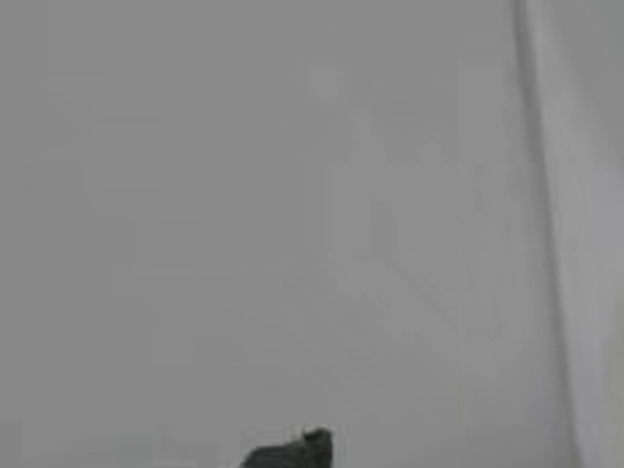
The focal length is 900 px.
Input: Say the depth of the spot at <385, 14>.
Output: 20.2 in.
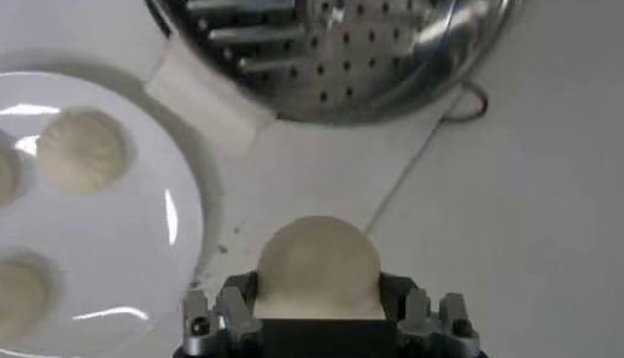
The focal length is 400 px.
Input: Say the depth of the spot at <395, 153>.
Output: 21.6 in.
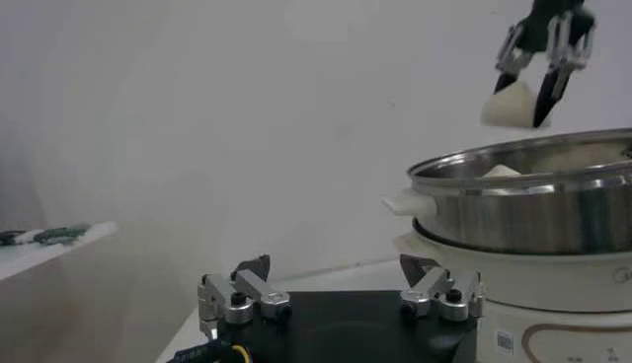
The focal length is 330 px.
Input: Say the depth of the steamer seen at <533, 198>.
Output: 10.9 in.
